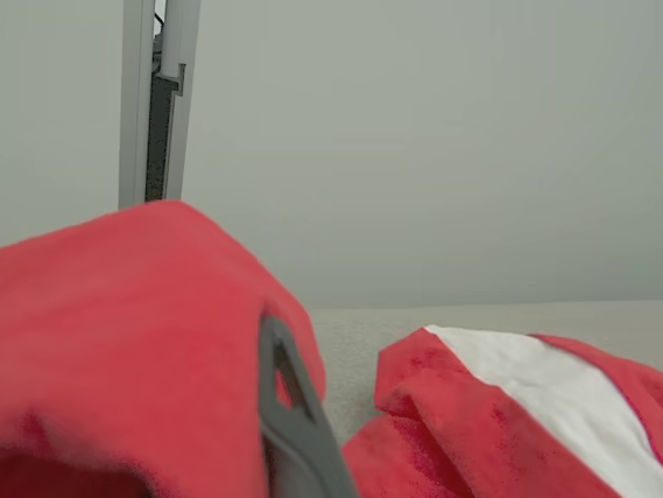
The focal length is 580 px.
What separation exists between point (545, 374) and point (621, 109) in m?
0.82

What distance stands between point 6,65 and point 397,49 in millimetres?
441

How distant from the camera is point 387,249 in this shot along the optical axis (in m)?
0.85

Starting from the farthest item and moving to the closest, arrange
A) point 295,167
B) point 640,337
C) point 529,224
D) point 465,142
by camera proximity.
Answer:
point 529,224 → point 465,142 → point 295,167 → point 640,337

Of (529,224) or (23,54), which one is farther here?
(529,224)

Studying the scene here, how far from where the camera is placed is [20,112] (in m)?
0.56

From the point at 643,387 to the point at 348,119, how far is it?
56.4 cm

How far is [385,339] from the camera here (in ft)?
1.41

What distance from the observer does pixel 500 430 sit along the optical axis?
22.0cm

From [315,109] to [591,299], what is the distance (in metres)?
0.68

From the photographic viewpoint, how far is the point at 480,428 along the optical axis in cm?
22.6

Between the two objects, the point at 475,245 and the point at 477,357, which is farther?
the point at 475,245

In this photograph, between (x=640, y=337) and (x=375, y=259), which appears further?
(x=375, y=259)

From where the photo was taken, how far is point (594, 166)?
0.96 metres

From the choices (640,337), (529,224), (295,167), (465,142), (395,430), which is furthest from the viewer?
(529,224)

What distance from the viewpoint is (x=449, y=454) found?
0.23m

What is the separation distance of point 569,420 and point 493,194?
724mm

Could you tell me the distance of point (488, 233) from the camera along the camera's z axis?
924 millimetres

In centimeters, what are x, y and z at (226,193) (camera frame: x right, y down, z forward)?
(-13.2, -6.9, 70.4)

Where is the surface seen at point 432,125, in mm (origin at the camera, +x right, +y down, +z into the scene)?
(128, -160, 792)

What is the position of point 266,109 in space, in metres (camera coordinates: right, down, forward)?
(-0.079, -0.163, 0.682)

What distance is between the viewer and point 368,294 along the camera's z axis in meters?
0.88

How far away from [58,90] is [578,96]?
70.1cm
